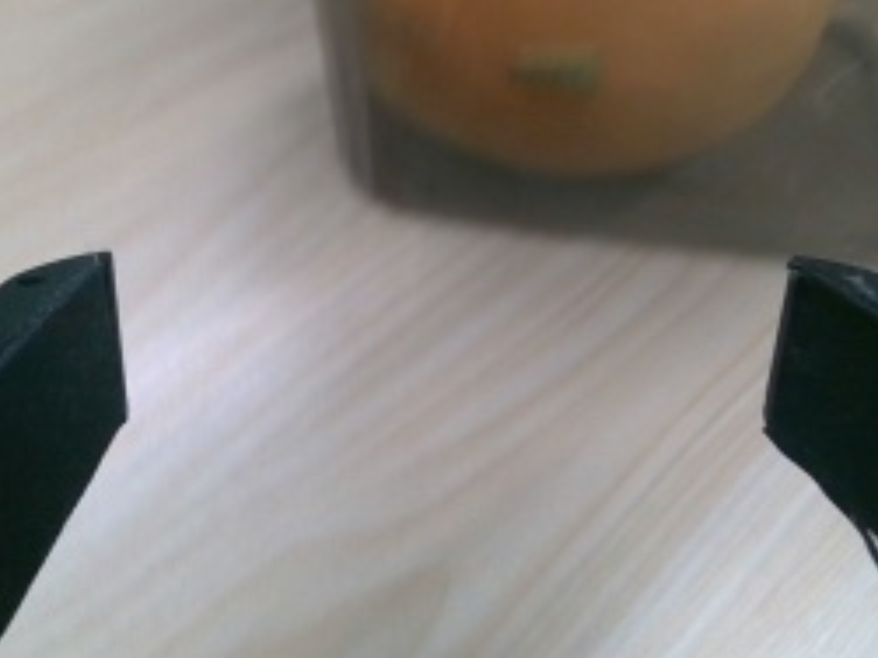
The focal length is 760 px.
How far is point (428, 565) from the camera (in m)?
0.184
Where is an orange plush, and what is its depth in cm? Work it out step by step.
Location: (596, 12)
Opposite edges: (366, 2), (810, 53)
Apparent size = sqrt((810 - 366)**2 + (53 - 2)**2) = 447 px
Real size ~ 9.9 cm
Depth = focal length * real size / apparent size = 760 * 9.9 / 447 = 16.8 cm
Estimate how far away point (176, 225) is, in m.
0.243
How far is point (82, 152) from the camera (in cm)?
25.9
